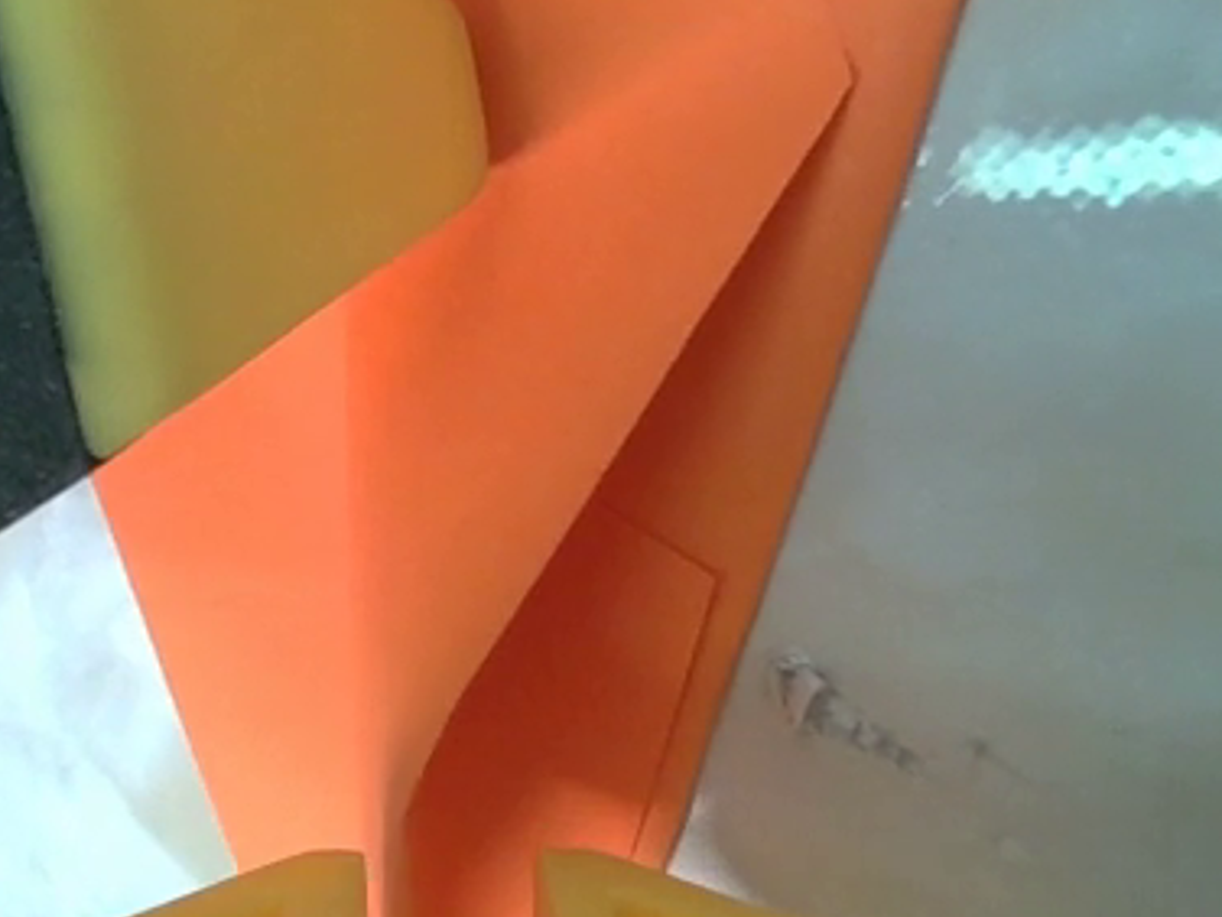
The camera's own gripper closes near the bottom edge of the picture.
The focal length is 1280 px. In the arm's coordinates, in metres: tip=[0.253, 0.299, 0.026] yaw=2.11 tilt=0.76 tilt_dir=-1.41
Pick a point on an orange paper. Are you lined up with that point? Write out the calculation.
Orange paper: pixel (450, 551)
Spot straight below the gripper: (580, 827)
Error right in the picture ≈ -0.013 m
Error up in the picture ≈ 0.021 m
Picture right, in the arm's axes = (cos(yaw), sin(yaw)) = (cos(2.11), sin(2.11)) = (-0.513, 0.858)
Picture up, in the arm's axes = (-sin(yaw), cos(yaw)) = (-0.858, -0.513)
Move = error right · picture right + error up · picture up = -0.013 · (-0.513, 0.858) + 0.021 · (-0.858, -0.513) = (-0.011, -0.022) m
Goal = tip + move = (0.253, 0.299) + (-0.011, -0.022) = (0.242, 0.277) m
Distance to move = √((-0.011)² + (-0.022)²) = 0.025 m
Lined up (within 0.02 m)? 0.025 ≥ 0.02, so no
